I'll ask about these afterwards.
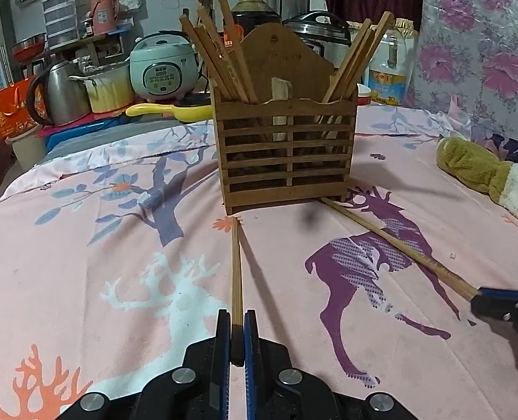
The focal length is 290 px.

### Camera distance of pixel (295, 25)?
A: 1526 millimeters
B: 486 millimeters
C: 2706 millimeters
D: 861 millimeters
D

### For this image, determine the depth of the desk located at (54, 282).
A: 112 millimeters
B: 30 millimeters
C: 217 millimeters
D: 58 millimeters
C

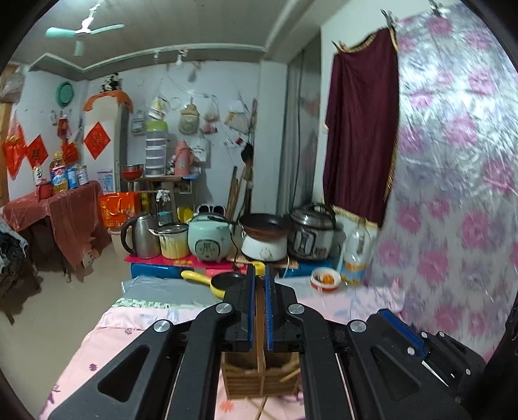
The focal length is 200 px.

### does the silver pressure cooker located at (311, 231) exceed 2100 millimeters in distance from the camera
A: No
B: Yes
A

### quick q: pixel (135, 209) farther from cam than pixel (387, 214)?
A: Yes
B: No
A

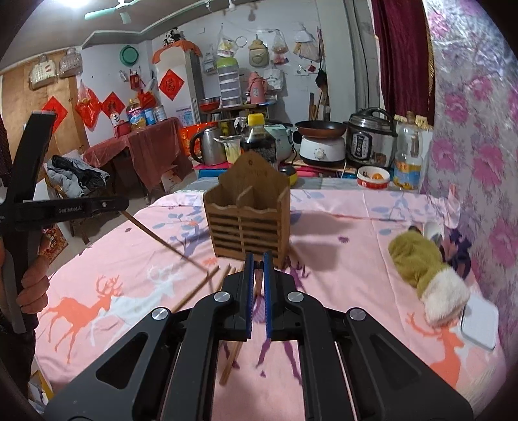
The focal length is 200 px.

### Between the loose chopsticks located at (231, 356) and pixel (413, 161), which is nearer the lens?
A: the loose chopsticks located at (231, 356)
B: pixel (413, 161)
A

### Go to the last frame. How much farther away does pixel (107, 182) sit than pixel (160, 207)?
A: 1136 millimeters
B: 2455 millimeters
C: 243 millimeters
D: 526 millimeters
A

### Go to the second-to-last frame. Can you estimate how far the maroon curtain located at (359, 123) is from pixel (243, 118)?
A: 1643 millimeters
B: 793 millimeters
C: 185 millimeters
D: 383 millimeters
A

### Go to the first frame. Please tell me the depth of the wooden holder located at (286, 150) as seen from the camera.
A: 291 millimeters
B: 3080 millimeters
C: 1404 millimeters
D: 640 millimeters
A

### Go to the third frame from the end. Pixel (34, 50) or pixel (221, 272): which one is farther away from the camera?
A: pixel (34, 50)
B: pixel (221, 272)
A

